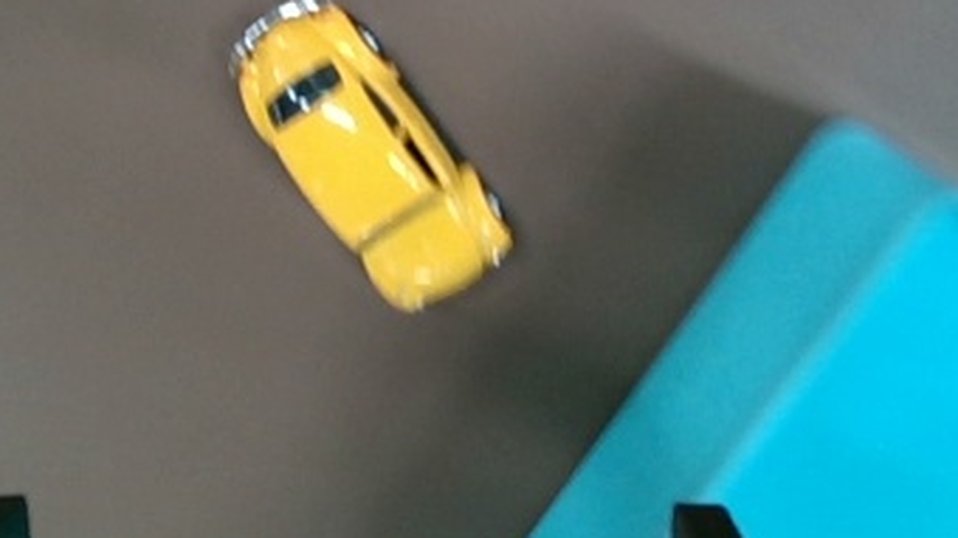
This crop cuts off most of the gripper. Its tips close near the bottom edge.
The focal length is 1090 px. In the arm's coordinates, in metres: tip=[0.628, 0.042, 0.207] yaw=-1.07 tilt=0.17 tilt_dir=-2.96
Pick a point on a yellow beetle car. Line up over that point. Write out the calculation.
Yellow beetle car: pixel (415, 212)
Going straight down, the gripper lands at: (421, 164)
Gap right in the picture ~ -0.001 m
Gap up in the picture ~ -0.015 m
Picture right, in the arm's axes = (cos(yaw), sin(yaw)) = (cos(-1.07), sin(-1.07)) = (0.480, -0.877)
Picture up, in the arm's axes = (-sin(yaw), cos(yaw)) = (0.877, 0.480)
Move = gap right * picture right + gap up * picture up = -0.001 * (0.480, -0.877) + (-0.015) * (0.877, 0.480) = (-0.014, -0.006) m
Target = tip + move = (0.628, 0.042) + (-0.014, -0.006) = (0.614, 0.036) m
Length of the move = sqrt((-0.014)**2 + (-0.006)**2) = 0.015 m
Lined up before the move (within 0.02 m)? 0.015 < 0.02, so yes
